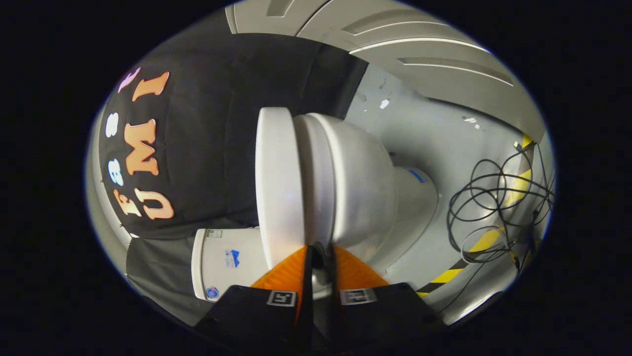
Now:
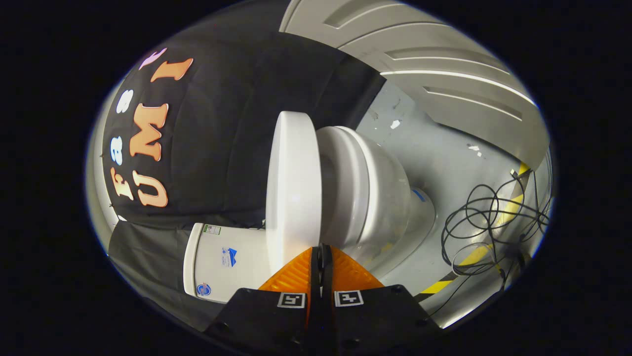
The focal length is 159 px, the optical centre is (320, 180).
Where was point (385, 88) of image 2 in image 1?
[369, 69]
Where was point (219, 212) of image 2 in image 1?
[224, 215]
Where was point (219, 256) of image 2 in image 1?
[223, 259]
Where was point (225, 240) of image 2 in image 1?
[227, 242]
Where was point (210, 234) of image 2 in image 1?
[213, 238]
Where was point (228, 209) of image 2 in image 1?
[233, 211]
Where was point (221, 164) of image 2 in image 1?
[218, 168]
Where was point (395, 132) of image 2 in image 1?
[385, 112]
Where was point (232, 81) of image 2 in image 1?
[212, 86]
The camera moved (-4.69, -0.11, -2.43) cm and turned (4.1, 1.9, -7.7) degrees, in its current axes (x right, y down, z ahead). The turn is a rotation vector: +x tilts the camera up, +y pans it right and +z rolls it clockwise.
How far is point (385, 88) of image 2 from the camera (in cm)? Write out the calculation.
Same point in image 1: (369, 69)
Lens distortion: too large to triangulate
Estimated depth: about 91.2 cm
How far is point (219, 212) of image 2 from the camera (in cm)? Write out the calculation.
Same point in image 1: (224, 215)
Lens distortion: too large to triangulate
Estimated depth: about 125.3 cm
